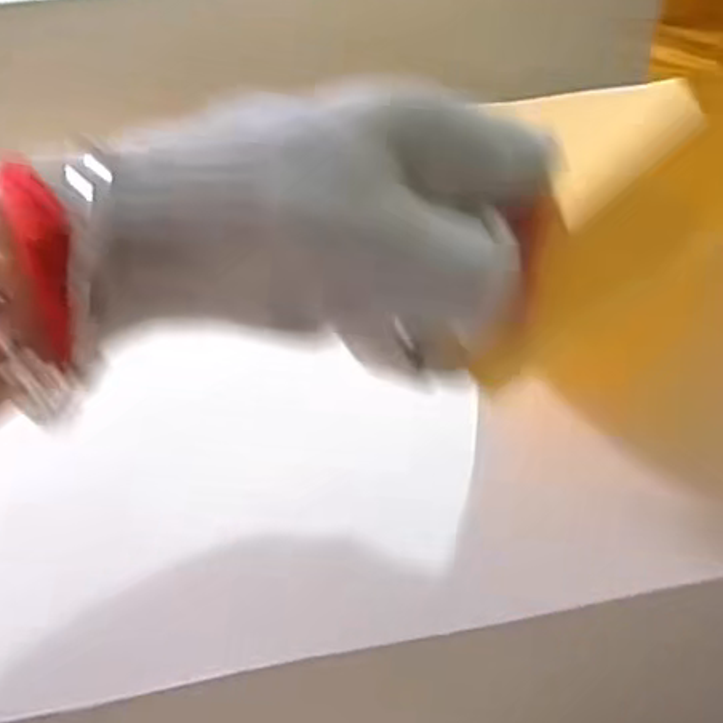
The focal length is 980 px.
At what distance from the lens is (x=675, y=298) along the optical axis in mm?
322

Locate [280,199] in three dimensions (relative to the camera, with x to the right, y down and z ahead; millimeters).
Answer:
(-17, -36, 215)

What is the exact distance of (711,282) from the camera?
1.043 feet

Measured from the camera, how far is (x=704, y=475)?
30.1 cm

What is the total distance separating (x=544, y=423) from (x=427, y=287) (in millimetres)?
106

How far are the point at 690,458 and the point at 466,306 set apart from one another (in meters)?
0.116

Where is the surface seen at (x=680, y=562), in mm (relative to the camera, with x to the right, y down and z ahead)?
(92, 56, 286)

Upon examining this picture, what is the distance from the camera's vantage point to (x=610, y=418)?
0.316 meters

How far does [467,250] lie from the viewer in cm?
22.7

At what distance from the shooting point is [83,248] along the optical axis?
0.682 feet

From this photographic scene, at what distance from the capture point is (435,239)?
22.4 cm

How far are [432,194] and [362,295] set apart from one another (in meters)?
0.030

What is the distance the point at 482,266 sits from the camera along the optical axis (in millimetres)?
226

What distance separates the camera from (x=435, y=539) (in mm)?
299

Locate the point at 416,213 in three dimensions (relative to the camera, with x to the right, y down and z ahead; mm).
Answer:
(13, -35, 225)
